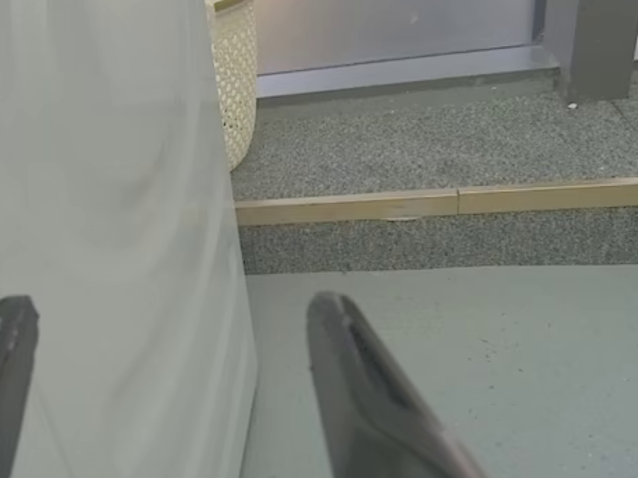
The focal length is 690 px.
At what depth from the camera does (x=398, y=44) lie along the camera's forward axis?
3.848ft

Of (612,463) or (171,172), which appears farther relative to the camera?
(612,463)

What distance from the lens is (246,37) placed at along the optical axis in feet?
3.011

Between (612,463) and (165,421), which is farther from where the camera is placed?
(612,463)

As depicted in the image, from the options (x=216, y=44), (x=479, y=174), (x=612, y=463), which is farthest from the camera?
(x=479, y=174)

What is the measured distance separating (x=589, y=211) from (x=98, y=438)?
761mm

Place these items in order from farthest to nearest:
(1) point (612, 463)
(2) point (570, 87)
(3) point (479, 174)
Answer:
(2) point (570, 87), (3) point (479, 174), (1) point (612, 463)

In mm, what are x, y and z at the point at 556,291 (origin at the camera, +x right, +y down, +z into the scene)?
(292, 66, 957)

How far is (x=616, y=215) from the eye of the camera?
3.126 ft

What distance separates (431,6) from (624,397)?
645 mm

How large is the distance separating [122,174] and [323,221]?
23.61 inches

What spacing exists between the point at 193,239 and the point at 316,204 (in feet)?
1.426

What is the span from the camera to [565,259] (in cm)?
99.2

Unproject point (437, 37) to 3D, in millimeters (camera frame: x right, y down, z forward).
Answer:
(184, -327, 1165)

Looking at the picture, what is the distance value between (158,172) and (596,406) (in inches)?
22.12

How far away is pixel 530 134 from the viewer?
3.452 feet

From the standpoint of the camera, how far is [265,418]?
31.33 inches

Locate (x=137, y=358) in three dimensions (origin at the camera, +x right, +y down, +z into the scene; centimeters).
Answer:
(-11.1, 7.4, 41.2)

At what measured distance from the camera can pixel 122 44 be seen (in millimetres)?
384

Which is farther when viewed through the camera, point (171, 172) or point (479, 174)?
point (479, 174)

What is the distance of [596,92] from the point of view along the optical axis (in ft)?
3.603

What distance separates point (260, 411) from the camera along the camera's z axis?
2.648 ft

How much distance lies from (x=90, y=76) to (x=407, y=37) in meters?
0.899
